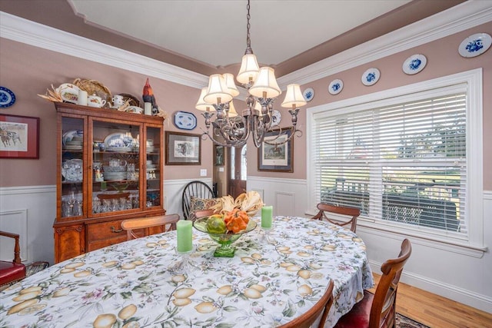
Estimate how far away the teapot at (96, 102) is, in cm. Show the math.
Endpoints: (87, 99), (106, 102)
Actual span ≈ 20.0 cm
Span in pixels = √((106 − 87)² + (102 − 99)²) = 19 px
Focal length ≈ 210 px
Depth = focal length × actual span ÷ span in pixels = 210 × 20.0 ÷ 19 = 221.1 cm
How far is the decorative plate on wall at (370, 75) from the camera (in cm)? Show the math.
Endpoints: (361, 77), (380, 77)
Actual span ≈ 21.3 cm
Span in pixels = 380 − 361 = 19 px
Depth = focal length × actual span ÷ span in pixels = 210 × 21.3 ÷ 19 = 235.4 cm
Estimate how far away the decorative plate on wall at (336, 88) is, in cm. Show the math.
Endpoints: (335, 79), (335, 95)
Actual span ≈ 20.4 cm
Span in pixels = 95 − 79 = 16 px
Depth = focal length × actual span ÷ span in pixels = 210 × 20.4 ÷ 16 = 267.8 cm
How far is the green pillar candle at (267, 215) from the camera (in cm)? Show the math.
Endpoints: (266, 205), (266, 228)
Actual span ≈ 16.2 cm
Span in pixels = 228 − 205 = 23 px
Depth = focal length × actual span ÷ span in pixels = 210 × 16.2 ÷ 23 = 147.9 cm
